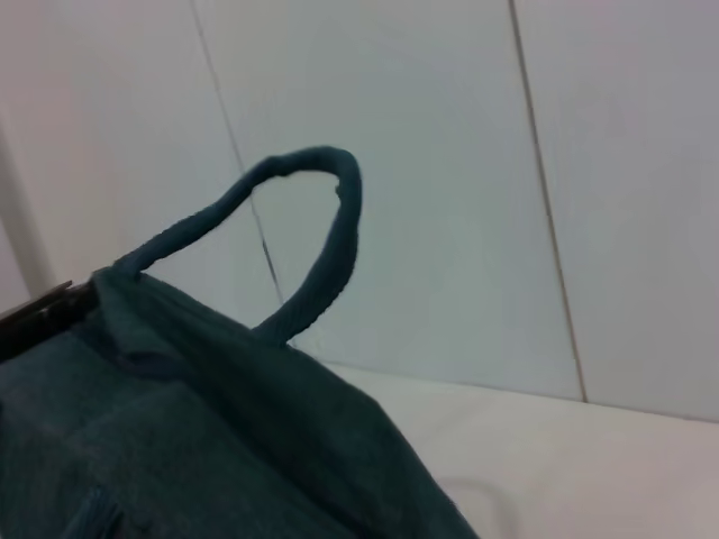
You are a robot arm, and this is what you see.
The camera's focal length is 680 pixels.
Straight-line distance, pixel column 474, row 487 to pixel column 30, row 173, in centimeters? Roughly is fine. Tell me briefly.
105 cm or so.
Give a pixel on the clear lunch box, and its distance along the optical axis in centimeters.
I can't tell, because I don't see any clear lunch box.
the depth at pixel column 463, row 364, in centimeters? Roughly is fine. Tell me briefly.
Somewhere near 65 cm.
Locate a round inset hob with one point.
I can't answer that: there isn't a round inset hob in the photo.
